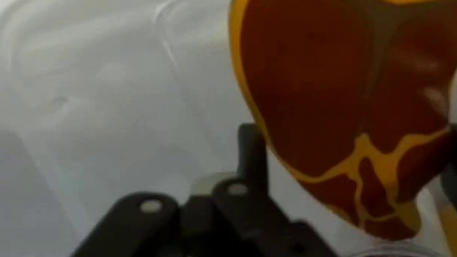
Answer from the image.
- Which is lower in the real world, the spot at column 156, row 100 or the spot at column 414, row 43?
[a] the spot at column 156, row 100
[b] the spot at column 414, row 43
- a
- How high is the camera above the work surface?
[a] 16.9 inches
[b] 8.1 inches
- b
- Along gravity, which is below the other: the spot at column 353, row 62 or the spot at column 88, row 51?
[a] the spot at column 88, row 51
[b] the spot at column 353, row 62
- a
